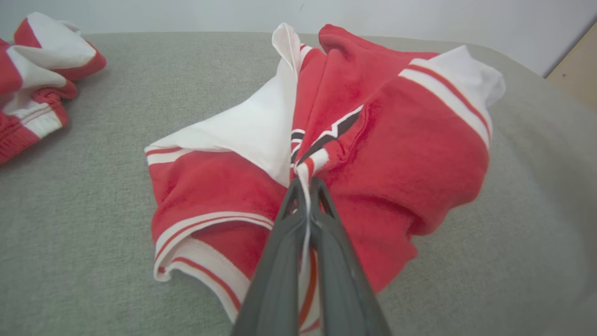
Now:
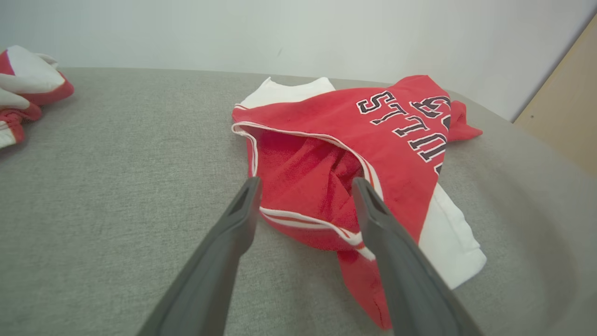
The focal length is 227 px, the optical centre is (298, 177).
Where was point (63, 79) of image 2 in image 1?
[94, 50]
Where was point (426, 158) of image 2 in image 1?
moved
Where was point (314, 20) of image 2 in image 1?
out of view
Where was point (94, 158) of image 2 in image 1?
[150, 140]
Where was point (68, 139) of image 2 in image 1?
[114, 119]
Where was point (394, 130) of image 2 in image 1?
moved
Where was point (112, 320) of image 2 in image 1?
[215, 313]
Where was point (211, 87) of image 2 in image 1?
[246, 52]
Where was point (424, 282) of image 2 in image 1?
on the gripper
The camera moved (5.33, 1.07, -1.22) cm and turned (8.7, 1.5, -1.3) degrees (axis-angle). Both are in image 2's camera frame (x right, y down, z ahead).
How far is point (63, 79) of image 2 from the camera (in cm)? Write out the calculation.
Same point in image 1: (94, 50)
Lens distortion: too large to triangulate
Estimated depth ≈ 22.0 cm
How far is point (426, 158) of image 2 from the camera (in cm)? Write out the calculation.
Same point in image 1: it moved, so can't triangulate
Estimated depth ≈ 21.9 cm
